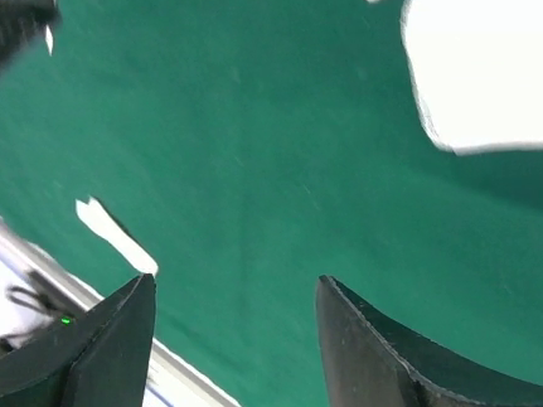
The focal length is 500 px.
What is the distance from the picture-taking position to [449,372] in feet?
0.252

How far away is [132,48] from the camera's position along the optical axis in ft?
0.787

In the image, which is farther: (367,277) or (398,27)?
(367,277)

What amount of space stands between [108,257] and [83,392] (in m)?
0.336

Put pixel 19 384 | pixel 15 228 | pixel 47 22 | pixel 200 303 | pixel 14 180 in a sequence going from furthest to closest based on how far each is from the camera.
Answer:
pixel 15 228
pixel 14 180
pixel 200 303
pixel 47 22
pixel 19 384

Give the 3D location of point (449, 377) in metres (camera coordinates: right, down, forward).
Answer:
(0.026, 0.026, 0.073)

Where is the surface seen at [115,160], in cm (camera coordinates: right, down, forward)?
(-9.9, -2.7, 30.9)

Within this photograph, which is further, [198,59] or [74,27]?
[74,27]

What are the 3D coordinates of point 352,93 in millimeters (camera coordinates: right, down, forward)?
(28, -38, 176)

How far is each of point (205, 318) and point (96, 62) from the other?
0.590ft

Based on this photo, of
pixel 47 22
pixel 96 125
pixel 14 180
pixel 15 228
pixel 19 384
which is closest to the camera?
pixel 19 384

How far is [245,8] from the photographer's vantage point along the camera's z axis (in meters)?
0.186

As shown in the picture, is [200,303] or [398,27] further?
[200,303]

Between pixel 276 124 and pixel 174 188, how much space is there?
0.320ft

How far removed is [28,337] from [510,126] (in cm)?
52.0

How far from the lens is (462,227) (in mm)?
176

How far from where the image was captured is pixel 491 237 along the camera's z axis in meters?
0.171

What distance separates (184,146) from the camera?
255 millimetres

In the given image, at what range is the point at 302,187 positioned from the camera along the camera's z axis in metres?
0.216

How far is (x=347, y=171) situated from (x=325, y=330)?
0.261 ft

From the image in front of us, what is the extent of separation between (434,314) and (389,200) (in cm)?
5.4

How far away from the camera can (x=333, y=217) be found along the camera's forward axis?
0.701 feet

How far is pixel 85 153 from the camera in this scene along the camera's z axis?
0.330 m
